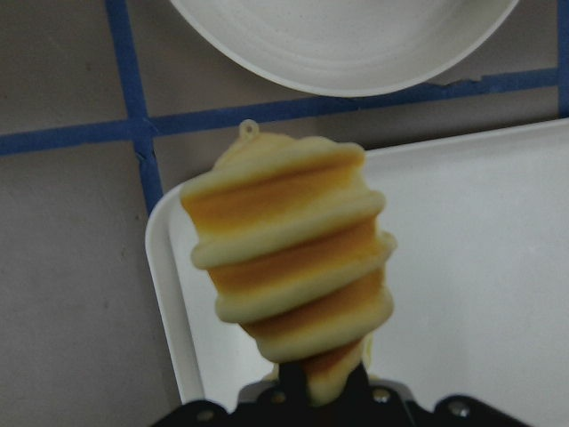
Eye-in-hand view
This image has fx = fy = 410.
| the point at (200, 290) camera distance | 23.1 cm |
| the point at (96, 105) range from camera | 20.7 cm |
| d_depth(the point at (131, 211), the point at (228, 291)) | 10.4 cm |
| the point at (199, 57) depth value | 20.8 cm |
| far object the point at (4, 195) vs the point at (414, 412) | The point at (4, 195) |
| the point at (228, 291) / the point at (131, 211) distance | 12.6 cm |
